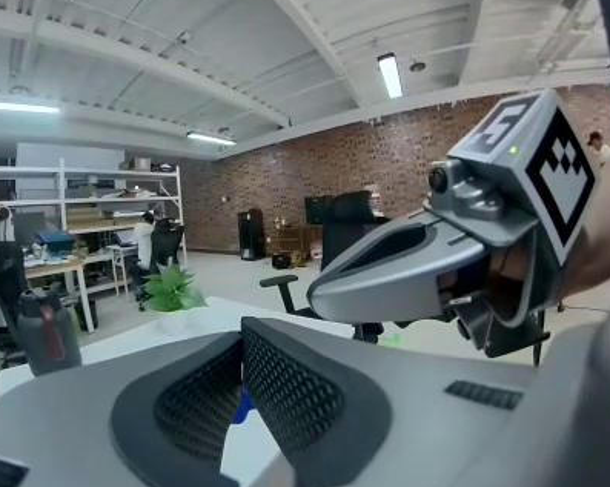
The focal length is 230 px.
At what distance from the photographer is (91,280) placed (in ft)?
8.40

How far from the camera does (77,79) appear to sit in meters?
1.41

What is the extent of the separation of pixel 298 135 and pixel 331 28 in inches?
99.54

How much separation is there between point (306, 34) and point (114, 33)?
6.106 ft

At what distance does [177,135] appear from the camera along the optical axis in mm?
3946

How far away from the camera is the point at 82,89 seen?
1.62 meters

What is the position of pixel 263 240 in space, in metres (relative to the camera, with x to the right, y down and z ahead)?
(-0.904, -0.059, 5.107)

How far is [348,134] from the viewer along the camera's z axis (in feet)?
13.35

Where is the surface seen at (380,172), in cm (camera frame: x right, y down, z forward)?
(134.5, -119.0, 400.4)

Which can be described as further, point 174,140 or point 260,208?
point 260,208

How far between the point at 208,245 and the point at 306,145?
11.743 feet

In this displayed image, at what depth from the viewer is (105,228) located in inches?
93.68

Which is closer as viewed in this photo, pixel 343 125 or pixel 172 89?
pixel 172 89

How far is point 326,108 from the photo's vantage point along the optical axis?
4040mm

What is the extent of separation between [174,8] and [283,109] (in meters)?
2.86

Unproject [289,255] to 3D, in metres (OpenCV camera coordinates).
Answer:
(-0.274, 0.228, 4.310)

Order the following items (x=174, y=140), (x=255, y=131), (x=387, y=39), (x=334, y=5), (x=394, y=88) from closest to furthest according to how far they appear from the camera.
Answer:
(x=334, y=5) → (x=387, y=39) → (x=394, y=88) → (x=174, y=140) → (x=255, y=131)

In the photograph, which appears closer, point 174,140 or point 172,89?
point 172,89

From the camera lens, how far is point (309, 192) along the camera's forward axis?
14.859 feet

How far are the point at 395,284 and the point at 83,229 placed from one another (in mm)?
3447

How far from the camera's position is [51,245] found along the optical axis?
1477 millimetres

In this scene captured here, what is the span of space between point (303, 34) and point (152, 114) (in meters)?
2.72

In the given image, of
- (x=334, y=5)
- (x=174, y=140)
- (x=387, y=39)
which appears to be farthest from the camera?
(x=174, y=140)
